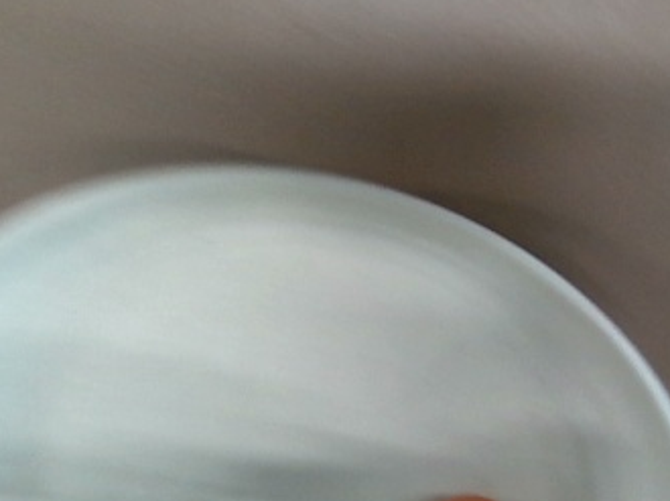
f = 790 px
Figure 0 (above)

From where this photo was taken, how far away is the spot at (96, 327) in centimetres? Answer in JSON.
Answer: {"result_cm": 19.0}
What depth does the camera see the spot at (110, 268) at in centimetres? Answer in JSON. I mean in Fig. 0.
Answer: {"result_cm": 18.3}
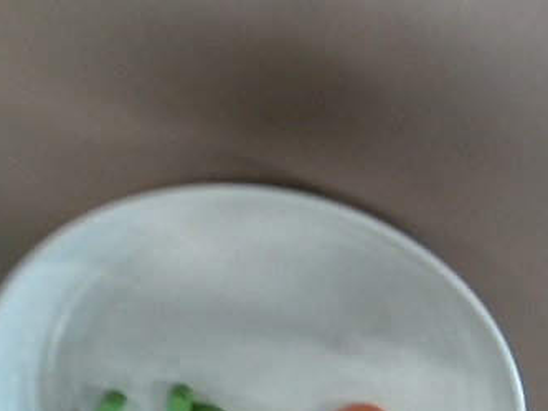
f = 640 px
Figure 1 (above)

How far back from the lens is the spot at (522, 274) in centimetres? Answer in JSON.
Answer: {"result_cm": 22.2}
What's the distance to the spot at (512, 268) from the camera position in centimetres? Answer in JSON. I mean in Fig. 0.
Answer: {"result_cm": 15.5}
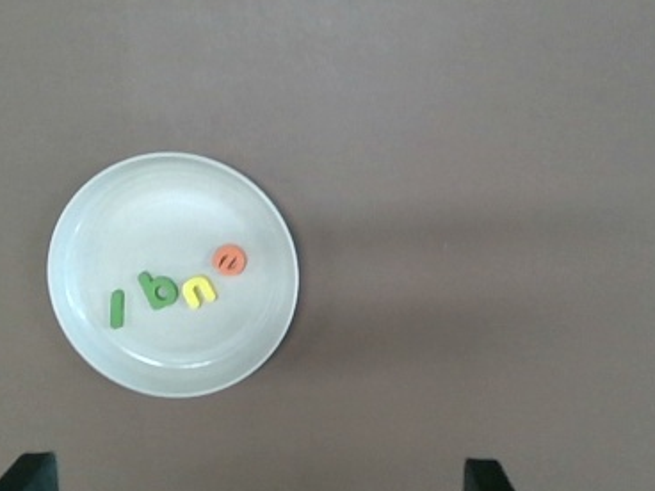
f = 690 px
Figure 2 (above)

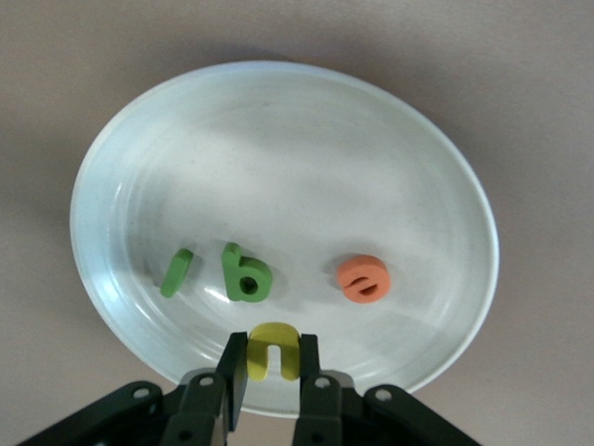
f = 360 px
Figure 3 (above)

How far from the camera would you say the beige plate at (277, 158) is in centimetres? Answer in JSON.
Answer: {"result_cm": 16.4}
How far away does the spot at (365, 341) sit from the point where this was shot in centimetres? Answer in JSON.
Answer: {"result_cm": 20.8}
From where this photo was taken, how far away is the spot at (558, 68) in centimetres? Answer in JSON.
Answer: {"result_cm": 13.9}
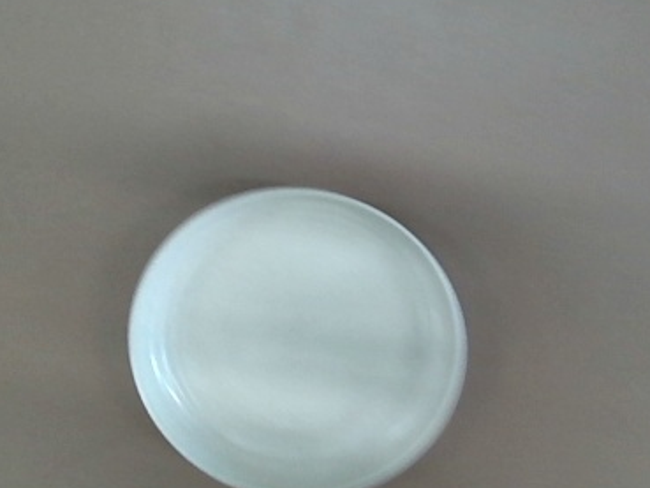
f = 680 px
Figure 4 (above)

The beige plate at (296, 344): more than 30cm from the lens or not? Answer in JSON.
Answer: {"result": true}
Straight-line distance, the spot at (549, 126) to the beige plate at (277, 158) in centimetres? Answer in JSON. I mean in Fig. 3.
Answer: {"result_cm": 11.7}
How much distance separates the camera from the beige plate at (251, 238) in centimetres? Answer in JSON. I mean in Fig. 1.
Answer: {"result_cm": 22.0}
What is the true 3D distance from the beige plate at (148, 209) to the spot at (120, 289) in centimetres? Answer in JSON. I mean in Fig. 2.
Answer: {"result_cm": 7.1}
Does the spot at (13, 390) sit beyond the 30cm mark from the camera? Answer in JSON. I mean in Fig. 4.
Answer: {"result": true}
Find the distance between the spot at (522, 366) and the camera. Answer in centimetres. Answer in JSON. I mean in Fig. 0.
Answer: {"result_cm": 17.6}
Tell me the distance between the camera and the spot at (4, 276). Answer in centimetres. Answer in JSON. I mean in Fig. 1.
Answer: {"result_cm": 24.1}
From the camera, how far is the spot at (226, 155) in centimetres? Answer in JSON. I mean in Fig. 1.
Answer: {"result_cm": 21.8}
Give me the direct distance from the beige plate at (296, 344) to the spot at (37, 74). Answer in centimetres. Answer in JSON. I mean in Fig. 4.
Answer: {"result_cm": 21.8}
